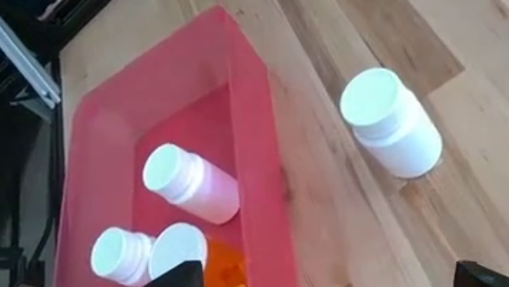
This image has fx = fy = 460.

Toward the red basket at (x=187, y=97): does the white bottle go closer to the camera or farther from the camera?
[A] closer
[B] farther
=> [B] farther
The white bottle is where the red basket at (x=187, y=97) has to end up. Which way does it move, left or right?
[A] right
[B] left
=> [A] right
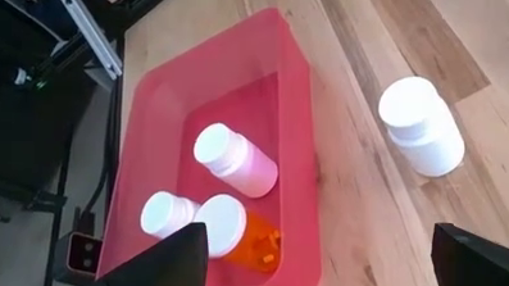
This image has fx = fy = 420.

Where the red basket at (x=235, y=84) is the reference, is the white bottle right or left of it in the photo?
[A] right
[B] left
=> [A] right
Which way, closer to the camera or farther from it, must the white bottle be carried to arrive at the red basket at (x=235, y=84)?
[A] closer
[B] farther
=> [B] farther
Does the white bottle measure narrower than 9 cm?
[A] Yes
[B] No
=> [A] Yes
